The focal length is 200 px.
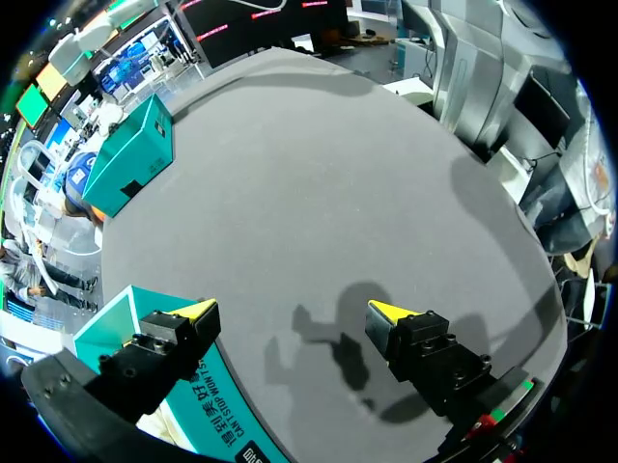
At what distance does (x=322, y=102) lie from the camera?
43.6 cm

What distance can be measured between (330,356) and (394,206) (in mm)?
239

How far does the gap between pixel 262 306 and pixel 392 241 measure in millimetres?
210

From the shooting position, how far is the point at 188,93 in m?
0.698

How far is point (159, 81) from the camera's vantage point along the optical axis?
347.6cm

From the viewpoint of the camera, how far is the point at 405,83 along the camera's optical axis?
0.772 m

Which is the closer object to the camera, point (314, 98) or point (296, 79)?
point (314, 98)

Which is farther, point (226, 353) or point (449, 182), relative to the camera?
point (449, 182)

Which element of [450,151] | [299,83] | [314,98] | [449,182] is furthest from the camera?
[299,83]

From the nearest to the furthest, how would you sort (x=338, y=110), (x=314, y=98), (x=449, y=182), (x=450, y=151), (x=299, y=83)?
(x=449, y=182) → (x=450, y=151) → (x=338, y=110) → (x=314, y=98) → (x=299, y=83)

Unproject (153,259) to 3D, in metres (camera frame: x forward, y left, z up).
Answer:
(0.349, 0.314, -0.065)

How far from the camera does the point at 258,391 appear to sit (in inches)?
8.78

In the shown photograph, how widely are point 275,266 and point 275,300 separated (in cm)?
5.0

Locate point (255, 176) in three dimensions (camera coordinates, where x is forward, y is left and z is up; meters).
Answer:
(0.374, 0.087, 0.102)

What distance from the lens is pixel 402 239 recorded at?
0.899 ft

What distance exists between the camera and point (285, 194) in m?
0.343

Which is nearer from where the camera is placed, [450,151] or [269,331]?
[269,331]

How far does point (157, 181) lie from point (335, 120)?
18.93 inches

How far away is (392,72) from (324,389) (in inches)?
109.32

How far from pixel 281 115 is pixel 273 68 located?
1.249 feet

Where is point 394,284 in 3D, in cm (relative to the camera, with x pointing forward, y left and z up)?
(25.3, -12.8, -7.5)

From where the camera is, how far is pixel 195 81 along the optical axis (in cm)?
280.6

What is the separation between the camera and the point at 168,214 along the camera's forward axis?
38.7cm
